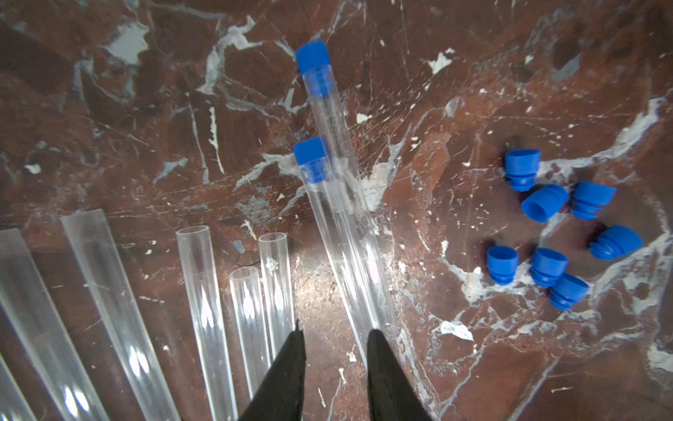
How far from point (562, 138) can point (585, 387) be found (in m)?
0.18

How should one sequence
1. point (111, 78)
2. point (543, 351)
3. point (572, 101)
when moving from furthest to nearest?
point (543, 351), point (572, 101), point (111, 78)

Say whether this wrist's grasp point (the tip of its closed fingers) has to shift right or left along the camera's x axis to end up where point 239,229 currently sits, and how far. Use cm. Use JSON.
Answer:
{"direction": "left", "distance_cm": 5.5}

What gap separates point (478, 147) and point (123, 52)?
19.2 cm

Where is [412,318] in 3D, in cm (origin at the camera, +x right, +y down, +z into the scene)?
(5.1, 6.7, 15.7)

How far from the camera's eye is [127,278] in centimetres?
13.4

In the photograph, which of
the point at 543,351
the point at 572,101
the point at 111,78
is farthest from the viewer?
the point at 543,351

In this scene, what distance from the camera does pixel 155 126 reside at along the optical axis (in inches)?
4.78

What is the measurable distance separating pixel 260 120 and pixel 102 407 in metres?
0.20

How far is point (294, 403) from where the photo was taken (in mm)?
79

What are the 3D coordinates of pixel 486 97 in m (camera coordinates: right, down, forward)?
(0.086, -0.059, 0.134)

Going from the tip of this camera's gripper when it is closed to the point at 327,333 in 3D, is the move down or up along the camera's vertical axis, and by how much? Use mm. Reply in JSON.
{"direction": "down", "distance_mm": 25}

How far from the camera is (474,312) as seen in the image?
0.527 ft

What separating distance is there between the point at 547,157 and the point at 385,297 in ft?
0.42

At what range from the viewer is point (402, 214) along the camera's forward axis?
143 mm

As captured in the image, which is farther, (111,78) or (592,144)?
(592,144)

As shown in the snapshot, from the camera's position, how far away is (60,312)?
135 mm

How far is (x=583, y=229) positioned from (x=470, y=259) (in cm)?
7.9

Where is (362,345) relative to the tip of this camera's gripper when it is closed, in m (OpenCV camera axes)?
(0.018, 0.034, 0.060)

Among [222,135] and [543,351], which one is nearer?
[222,135]

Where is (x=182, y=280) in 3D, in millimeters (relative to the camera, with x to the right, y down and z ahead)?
(-89, 39, 138)

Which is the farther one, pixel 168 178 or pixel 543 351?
pixel 543 351

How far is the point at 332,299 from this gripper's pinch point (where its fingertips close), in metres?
0.05

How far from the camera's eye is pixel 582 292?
147 mm

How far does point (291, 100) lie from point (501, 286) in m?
0.17

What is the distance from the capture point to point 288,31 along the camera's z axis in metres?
0.12

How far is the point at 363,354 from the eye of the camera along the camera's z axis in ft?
0.52
